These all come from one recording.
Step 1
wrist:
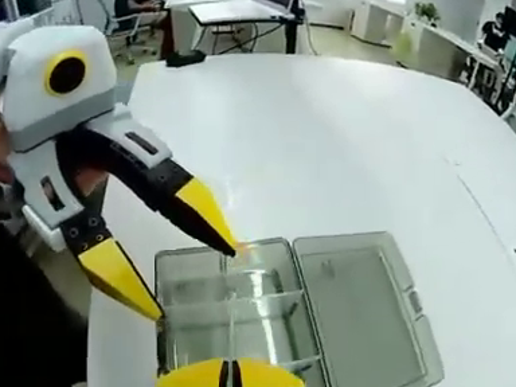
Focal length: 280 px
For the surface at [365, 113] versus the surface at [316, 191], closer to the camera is the surface at [316, 191].
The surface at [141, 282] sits 12.0 cm from the camera.
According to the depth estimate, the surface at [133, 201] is 32.7 cm from the camera.
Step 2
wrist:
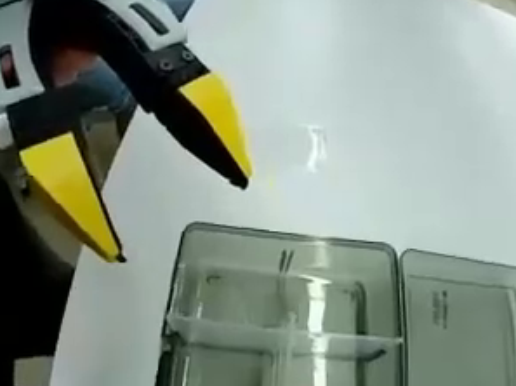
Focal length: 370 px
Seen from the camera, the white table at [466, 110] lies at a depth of 35.1 cm.
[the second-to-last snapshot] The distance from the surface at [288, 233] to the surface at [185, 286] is 12.4 cm.
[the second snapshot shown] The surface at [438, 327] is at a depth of 18.6 cm.
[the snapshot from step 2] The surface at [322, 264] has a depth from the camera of 21.3 cm.
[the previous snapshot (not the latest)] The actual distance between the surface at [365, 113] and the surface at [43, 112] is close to 54.7 cm.
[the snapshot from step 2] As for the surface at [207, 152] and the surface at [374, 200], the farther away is the surface at [374, 200].
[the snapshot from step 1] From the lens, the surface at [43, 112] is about 11.9 cm away.
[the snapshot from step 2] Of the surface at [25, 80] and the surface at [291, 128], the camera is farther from the surface at [291, 128].
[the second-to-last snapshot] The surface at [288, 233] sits 31.0 cm from the camera.
